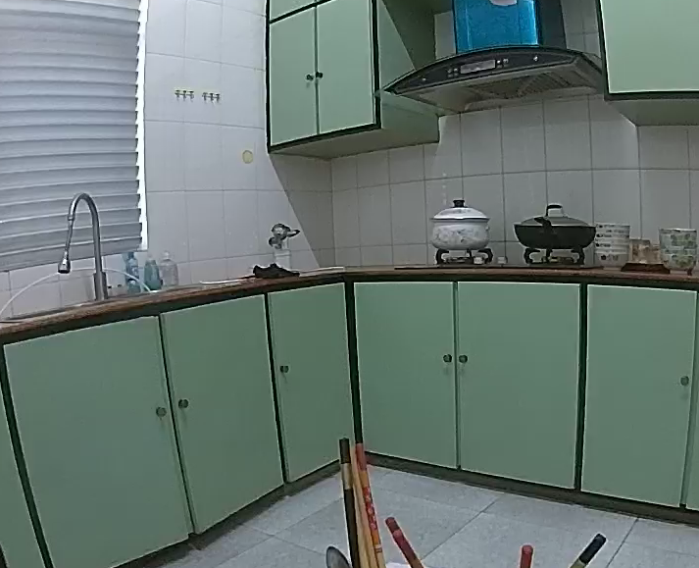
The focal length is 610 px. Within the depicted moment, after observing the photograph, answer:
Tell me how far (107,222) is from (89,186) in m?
0.15

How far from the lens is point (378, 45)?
2.33 metres

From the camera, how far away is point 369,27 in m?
2.31

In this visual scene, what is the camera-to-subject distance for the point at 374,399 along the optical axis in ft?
7.66

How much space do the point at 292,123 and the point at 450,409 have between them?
1423 millimetres

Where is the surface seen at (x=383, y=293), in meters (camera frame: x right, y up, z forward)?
(0.127, -0.036, 2.255)

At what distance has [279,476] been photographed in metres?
2.03

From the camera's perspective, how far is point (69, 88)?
78.82 inches

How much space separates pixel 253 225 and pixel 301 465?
43.32 inches

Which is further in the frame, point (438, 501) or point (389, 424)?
point (389, 424)

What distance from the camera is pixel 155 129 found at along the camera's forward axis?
7.540 ft

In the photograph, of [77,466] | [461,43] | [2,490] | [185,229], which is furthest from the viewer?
[185,229]

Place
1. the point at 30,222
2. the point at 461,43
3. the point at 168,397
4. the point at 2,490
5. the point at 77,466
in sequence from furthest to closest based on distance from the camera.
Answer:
the point at 461,43
the point at 30,222
the point at 168,397
the point at 77,466
the point at 2,490

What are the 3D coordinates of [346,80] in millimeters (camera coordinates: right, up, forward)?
(-31, 849, 2411)

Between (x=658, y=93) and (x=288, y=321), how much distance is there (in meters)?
1.44

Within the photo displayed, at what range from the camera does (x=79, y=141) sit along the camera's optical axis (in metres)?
2.05

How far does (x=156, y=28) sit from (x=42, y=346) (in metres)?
1.48

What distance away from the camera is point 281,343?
2.08 metres

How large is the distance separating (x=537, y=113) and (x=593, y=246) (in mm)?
660

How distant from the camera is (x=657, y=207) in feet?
6.75

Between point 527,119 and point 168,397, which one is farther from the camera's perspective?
point 527,119

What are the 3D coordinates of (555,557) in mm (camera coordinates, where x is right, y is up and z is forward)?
(576, -756, 1492)

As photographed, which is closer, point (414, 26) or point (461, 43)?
point (461, 43)
